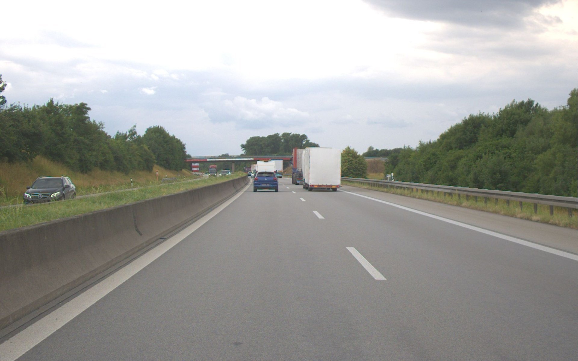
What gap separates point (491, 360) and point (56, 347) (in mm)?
3592

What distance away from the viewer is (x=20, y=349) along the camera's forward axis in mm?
8569

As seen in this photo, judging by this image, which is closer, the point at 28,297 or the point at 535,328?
the point at 535,328

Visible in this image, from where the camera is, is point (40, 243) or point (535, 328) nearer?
point (535, 328)

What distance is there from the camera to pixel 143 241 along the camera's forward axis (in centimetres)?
1876

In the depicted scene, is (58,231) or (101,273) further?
(101,273)

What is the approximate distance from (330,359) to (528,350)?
176cm

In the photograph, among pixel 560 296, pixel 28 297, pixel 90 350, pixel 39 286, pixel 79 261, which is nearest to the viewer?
pixel 90 350

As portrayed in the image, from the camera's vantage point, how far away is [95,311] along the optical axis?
1086 cm

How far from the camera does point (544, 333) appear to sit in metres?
9.55

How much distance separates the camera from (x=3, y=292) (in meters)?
9.95

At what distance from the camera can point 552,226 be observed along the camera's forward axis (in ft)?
88.5

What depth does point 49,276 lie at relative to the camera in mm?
11728

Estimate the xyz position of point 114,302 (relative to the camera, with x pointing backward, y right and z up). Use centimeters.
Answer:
(-1161, -194, -141)

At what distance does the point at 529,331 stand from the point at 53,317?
15.3ft

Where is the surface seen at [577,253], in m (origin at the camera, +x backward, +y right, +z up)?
(-18.56, 5.22, -1.37)

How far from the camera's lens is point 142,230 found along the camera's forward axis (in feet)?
64.1

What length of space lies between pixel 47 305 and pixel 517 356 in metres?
5.21

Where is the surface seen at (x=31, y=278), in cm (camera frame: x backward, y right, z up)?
(-1111, -275, -109)

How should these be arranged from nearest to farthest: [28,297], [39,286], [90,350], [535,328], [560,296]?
[90,350] < [535,328] < [28,297] < [39,286] < [560,296]

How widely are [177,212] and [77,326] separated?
53.4 ft

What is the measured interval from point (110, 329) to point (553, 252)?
11.3 m

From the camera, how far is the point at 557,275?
14.8m
